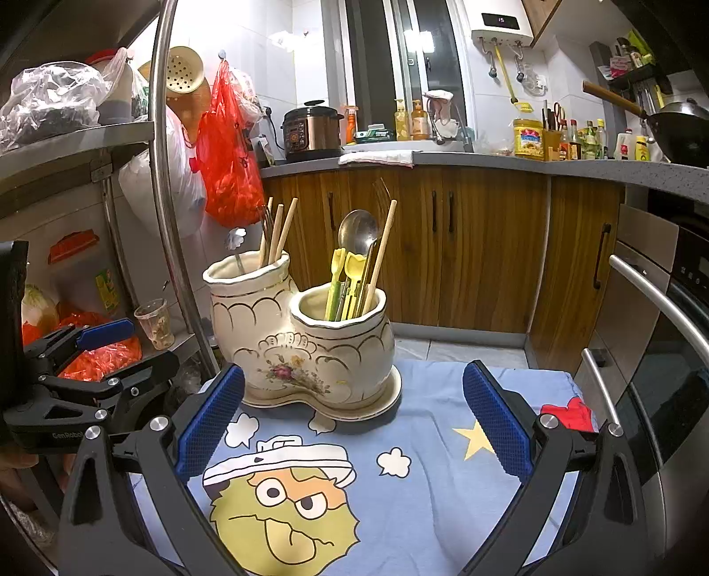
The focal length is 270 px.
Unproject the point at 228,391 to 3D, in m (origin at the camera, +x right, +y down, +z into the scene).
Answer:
(-0.047, 0.039, 0.092)

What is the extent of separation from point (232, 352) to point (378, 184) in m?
0.875

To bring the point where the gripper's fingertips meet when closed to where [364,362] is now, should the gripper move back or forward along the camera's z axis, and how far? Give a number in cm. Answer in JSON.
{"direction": "forward", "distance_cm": 8.0}

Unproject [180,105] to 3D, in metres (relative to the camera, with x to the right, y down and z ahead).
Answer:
(-0.581, -0.633, 0.631)

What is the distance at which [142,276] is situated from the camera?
2.099 ft

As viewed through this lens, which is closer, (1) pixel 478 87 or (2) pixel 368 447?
(2) pixel 368 447

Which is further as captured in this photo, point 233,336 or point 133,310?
point 133,310

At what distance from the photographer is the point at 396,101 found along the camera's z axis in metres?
1.328

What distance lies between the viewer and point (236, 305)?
0.209 metres

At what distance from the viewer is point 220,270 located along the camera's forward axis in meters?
0.248

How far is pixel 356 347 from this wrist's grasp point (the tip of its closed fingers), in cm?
7.6

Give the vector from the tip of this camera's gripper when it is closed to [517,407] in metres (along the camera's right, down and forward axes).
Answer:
(0.054, 0.002, -0.057)

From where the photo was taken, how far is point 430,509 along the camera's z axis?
0.502 feet

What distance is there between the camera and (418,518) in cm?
14.8

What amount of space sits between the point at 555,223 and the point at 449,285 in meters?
0.473

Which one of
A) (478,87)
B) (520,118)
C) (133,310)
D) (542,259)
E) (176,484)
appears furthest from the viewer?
(478,87)

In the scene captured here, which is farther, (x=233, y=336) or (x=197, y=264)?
(x=197, y=264)

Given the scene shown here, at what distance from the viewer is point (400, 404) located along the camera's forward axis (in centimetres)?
25.9

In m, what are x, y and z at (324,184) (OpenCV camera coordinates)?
(-0.106, -0.418, 1.017)

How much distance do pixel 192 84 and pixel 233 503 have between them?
111.5cm

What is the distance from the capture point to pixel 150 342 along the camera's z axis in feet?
1.501

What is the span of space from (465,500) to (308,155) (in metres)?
1.224

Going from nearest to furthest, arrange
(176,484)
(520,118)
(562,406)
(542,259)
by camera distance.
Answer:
(176,484)
(562,406)
(542,259)
(520,118)

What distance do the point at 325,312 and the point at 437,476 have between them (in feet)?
0.594

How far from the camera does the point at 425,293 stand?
1066mm

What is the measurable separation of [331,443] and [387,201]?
2.919 ft

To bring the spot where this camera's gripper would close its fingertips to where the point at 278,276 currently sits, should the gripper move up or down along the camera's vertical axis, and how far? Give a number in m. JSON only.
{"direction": "up", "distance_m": 0.048}
